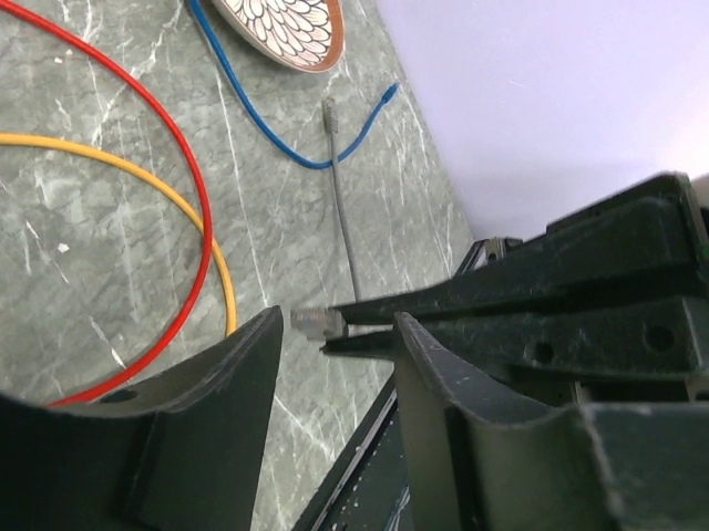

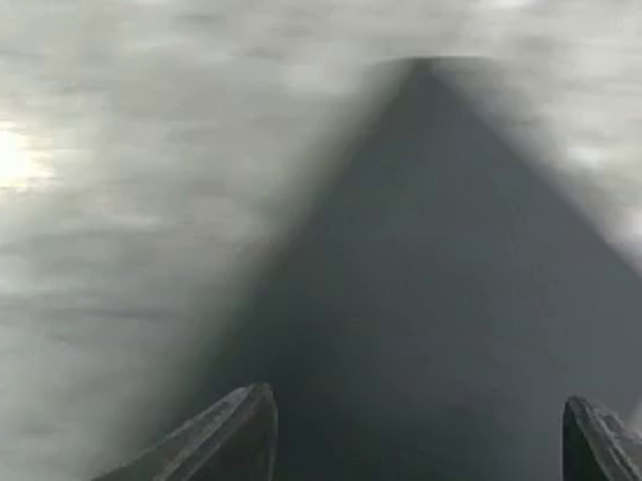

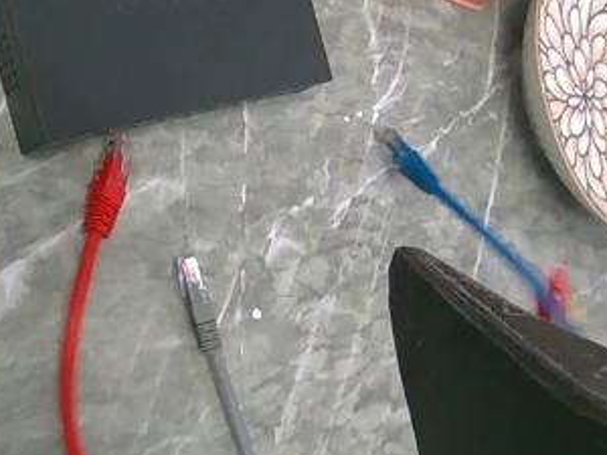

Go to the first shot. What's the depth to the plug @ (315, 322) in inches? 6.2 inches.
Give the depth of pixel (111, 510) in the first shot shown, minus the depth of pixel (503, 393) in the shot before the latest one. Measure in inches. -5.8 inches.
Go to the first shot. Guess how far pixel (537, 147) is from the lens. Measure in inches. 27.3 inches.
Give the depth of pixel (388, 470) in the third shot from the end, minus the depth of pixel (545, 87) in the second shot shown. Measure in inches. 7.7 inches.
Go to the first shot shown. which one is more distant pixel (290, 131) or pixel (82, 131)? Pixel (290, 131).
